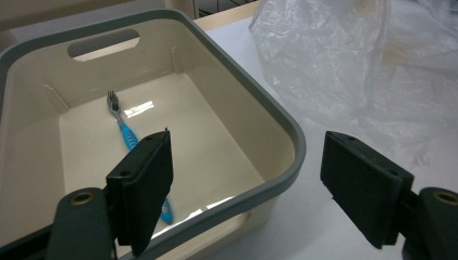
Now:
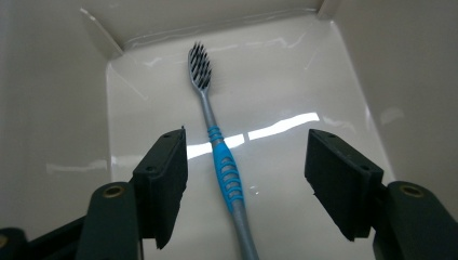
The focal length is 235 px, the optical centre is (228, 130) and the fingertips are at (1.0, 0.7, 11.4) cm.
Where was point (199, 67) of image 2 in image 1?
[112, 100]
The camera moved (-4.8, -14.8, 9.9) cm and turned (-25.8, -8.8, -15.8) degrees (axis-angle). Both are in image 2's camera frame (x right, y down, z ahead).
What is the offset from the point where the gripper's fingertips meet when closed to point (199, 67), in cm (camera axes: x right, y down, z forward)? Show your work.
Same point in image 1: (112, 100)
Lens distortion: small
Without the rotation = (112, 100) rotated by (25.8, 8.8, 15.8) degrees = (165, -48)
Shift in y = -48 - 67 = -115 px
Pixels from centre = -48 - 130 = -178 px
Depth = (focal length * move down - pixels from centre * move ahead) / shift = (235 * (-14.8) - (-178) * 9.9) / (-115) = (-3478 - (-1762.2)) / (-115) = -1715.8 / (-115) = 14.9 cm
Right of the camera = (x - centre x) * depth / focal length = (199 - 228) * 14.9 / 235 = -1.8 cm
Down from the camera = (y - centre y) * depth / focal length = (67 - 130) * 14.9 / 235 = -4.0 cm
From the fingertips = (right, down, depth) - fingertips = (-1.8, -4.0, 14.9) - (1.0, 0.7, 11.4) = (-2.8, -4.7, 3.5) cm
Between the fingers? no
